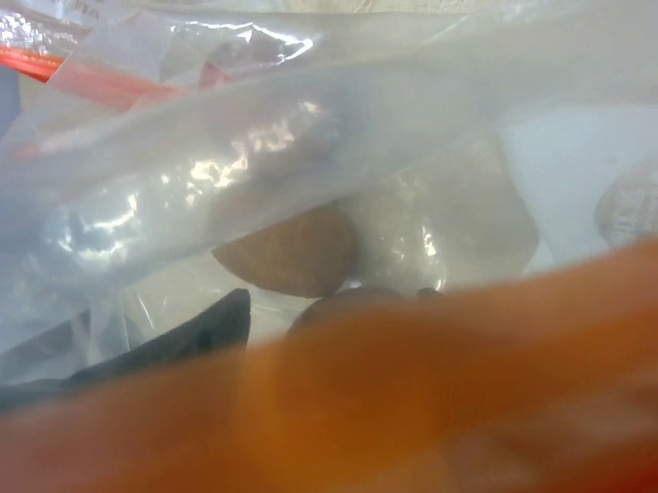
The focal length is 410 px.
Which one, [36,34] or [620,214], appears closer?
[620,214]

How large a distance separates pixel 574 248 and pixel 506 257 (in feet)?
0.079

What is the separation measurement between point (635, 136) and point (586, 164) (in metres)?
0.015

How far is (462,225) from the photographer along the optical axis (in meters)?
0.166

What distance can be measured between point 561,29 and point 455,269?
0.306 feet

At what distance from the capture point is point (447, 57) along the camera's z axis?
159 millimetres

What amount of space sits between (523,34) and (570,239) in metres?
0.074

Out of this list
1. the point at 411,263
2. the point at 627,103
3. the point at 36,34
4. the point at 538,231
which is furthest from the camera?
the point at 36,34

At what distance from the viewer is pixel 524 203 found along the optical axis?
5.85 inches

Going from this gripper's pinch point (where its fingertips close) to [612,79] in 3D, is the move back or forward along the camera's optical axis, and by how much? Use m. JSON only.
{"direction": "back", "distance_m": 0.024}

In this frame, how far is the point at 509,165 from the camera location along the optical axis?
0.150m

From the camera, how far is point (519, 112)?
145 mm

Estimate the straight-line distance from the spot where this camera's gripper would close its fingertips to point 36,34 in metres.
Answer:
0.229

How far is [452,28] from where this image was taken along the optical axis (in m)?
0.156

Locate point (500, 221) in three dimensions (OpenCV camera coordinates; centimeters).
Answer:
(6.4, -1.2, 15.6)

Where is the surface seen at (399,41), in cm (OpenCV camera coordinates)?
(2.7, -9.0, 17.2)

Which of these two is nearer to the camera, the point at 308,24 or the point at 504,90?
the point at 504,90

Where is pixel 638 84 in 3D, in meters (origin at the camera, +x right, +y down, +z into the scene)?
(0.092, -0.051, 0.121)

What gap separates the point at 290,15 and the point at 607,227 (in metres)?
0.179

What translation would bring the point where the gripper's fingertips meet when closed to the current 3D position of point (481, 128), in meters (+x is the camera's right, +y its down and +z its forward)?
(0.057, -0.063, 0.005)

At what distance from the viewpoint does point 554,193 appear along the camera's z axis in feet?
0.464

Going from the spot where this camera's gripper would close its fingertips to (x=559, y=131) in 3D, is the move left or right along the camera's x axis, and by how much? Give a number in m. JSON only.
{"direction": "right", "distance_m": 0.078}

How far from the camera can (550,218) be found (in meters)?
0.143

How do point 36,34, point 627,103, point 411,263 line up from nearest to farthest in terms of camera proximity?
point 627,103 < point 411,263 < point 36,34

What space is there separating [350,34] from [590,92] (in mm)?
108

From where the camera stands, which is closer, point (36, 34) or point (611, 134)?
point (611, 134)

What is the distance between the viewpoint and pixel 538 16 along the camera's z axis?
0.447 feet
